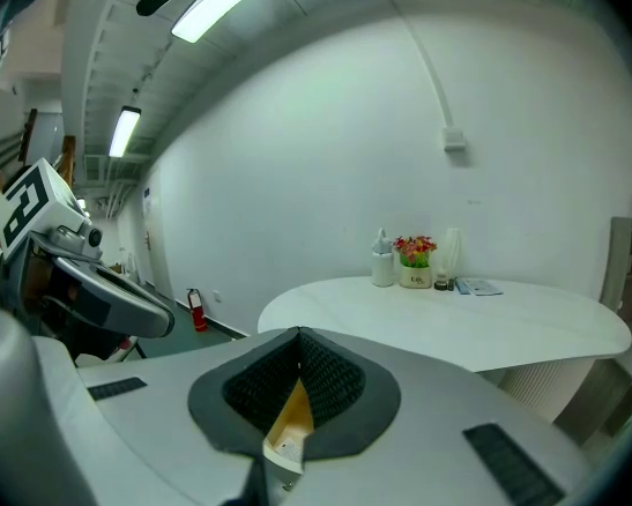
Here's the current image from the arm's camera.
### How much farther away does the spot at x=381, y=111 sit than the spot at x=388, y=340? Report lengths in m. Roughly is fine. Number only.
0.27

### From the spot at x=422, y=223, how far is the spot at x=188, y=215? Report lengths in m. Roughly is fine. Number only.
1.92

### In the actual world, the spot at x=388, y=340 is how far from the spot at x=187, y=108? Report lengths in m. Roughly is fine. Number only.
2.59

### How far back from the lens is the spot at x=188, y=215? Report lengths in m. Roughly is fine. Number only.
1.48

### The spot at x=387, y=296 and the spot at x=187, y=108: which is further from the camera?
spot at x=187, y=108

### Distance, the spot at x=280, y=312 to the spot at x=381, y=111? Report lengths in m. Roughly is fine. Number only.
0.94

